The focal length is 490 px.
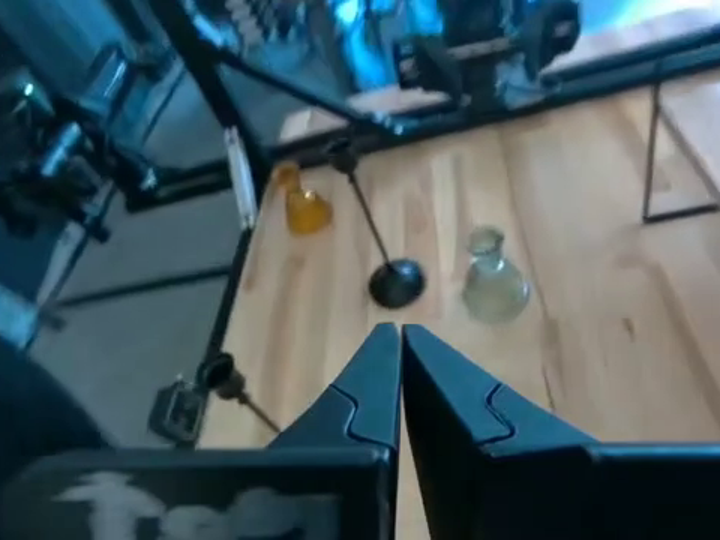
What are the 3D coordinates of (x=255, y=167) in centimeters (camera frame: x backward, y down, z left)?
(-78.8, -16.7, 16.9)

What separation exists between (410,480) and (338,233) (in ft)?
1.134

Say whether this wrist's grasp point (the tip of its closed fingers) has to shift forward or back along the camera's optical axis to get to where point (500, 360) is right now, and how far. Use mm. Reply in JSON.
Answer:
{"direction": "forward", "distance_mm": 361}

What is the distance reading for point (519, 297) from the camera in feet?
1.635

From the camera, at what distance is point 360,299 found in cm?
57.6

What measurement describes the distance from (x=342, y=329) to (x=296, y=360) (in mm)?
63

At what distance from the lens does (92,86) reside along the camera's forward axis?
77.2cm

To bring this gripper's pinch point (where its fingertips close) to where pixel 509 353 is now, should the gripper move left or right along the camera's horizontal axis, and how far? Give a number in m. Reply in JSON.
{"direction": "right", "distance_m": 0.134}

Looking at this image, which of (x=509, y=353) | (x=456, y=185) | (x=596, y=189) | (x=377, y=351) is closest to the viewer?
(x=377, y=351)

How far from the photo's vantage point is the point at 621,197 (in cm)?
55.1

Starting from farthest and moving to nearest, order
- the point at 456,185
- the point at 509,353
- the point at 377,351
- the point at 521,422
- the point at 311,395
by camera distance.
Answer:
the point at 456,185
the point at 311,395
the point at 509,353
the point at 377,351
the point at 521,422

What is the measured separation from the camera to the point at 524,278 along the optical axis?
0.522 metres

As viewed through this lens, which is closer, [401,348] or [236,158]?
[401,348]

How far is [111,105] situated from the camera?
786mm

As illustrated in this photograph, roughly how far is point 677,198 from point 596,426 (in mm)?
284

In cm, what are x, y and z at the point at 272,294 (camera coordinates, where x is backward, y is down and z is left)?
(-63.0, 3.2, 11.3)

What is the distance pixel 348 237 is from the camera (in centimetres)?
65.4

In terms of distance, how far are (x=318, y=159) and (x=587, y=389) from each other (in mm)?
526

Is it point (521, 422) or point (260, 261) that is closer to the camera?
point (521, 422)

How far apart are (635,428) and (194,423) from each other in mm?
424

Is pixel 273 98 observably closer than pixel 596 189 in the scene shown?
No

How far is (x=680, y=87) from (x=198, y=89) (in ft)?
2.166

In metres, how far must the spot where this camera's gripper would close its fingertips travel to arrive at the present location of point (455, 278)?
0.455

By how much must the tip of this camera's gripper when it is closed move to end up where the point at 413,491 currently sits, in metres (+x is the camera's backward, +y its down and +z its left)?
(-0.310, 0.173, -0.035)

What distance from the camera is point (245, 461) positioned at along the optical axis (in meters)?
0.033

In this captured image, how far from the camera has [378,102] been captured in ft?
2.663

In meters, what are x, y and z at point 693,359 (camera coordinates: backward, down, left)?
(-0.412, 0.077, -0.287)
